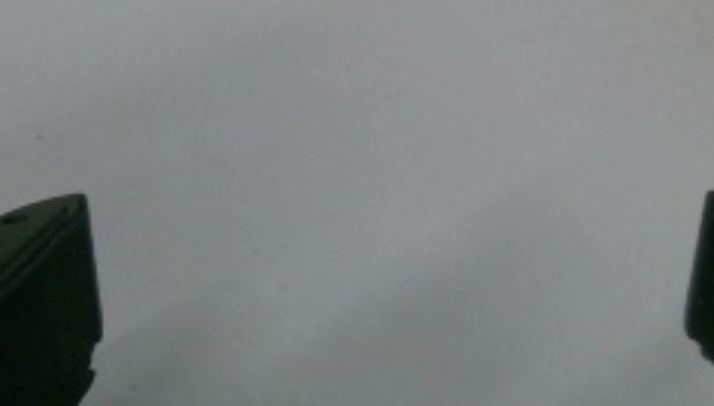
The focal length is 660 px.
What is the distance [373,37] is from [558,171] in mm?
55

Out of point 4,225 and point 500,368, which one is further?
point 500,368

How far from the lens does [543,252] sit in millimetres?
138

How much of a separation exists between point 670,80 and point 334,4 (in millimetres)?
87

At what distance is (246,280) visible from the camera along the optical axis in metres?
0.126

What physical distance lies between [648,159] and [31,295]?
13.3 cm

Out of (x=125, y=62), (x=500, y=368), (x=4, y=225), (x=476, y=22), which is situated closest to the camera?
(x=4, y=225)

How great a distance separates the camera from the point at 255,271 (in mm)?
128

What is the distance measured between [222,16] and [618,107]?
99 millimetres

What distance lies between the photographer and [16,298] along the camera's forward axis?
0.222 ft

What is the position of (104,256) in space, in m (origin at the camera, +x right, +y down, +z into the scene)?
(-0.049, 0.010, 0.125)

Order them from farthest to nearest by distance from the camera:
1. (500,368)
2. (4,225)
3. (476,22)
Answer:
(476,22) → (500,368) → (4,225)

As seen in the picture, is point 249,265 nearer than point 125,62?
Yes

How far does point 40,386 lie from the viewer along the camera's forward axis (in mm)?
73

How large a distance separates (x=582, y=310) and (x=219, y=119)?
8.6 cm

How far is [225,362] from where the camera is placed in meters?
0.118

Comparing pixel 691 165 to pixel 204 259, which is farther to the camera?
pixel 691 165

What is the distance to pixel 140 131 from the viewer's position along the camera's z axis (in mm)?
140

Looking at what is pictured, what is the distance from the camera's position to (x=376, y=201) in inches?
5.46

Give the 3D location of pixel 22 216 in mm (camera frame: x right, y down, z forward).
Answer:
(-41, 2, 79)

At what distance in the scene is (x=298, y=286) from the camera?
12.7 centimetres

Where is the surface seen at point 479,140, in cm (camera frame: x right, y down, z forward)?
(2.8, -1.4, 15.0)

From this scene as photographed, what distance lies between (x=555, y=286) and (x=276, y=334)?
0.184 feet
